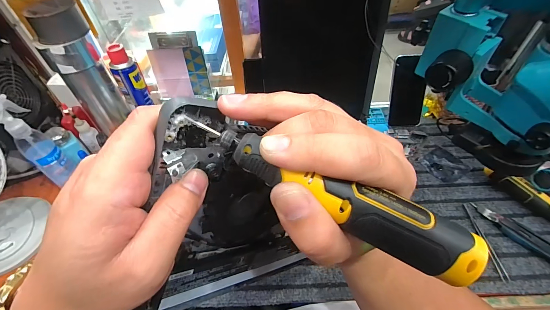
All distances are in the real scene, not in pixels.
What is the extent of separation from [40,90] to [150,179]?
2.088 feet

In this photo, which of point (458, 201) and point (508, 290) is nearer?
point (508, 290)

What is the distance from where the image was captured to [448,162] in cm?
58.4

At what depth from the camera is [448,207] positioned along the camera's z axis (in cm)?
52.3

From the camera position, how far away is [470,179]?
56.4 cm

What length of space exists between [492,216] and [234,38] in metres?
0.610

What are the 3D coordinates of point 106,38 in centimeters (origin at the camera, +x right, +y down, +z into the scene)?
(-54.7, -37.6, 88.2)

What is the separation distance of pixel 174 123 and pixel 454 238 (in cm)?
15.6

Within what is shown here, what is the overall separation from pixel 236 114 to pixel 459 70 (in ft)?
1.180

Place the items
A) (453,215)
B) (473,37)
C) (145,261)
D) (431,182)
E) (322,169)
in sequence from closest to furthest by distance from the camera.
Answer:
(322,169) → (145,261) → (473,37) → (453,215) → (431,182)

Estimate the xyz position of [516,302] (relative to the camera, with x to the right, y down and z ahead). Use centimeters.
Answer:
(36.3, 22.3, 41.1)

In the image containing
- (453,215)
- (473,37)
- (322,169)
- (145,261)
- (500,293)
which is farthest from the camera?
(453,215)

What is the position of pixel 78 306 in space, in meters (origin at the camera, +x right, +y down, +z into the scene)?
(-0.105, 0.081, 0.146)

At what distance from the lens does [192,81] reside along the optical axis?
0.616 meters

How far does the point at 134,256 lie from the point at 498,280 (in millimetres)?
541

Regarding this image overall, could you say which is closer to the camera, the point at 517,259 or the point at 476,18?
the point at 476,18

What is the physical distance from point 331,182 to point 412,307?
188 mm

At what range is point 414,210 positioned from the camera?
13.4 centimetres

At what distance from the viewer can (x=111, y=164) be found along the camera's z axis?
5.55 inches

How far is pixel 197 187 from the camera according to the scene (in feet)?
0.570

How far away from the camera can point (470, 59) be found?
0.380m

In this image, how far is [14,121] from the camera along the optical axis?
0.454 m

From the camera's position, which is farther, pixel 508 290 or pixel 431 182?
pixel 431 182
